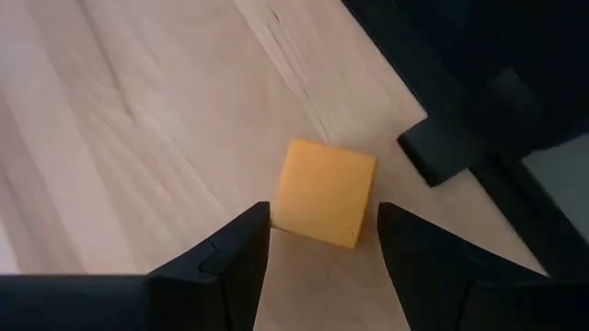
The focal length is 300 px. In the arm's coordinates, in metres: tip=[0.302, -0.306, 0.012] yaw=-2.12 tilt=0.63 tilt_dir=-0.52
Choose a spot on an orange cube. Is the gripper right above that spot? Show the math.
Orange cube: at (327, 192)
Spot straight below the gripper: (324, 220)
Gap right in the picture ≈ 0.000 m
Gap up in the picture ≈ 0.008 m
Picture right, in the arm's axes = (cos(yaw), sin(yaw)) = (cos(-2.12), sin(-2.12)) = (-0.522, -0.853)
Picture up, in the arm's axes = (-sin(yaw), cos(yaw)) = (0.853, -0.522)
Move = gap right × picture right + gap up × picture up = 0.000 × (-0.522, -0.853) + 0.008 × (0.853, -0.522) = (0.007, -0.004) m
New position = tip + move = (0.302, -0.306) + (0.007, -0.004) = (0.309, -0.310) m
Length of the move = √(0.007² + (-0.004)²) = 0.008 m
Lined up (within 0.02 m)? 0.008 < 0.02, so yes
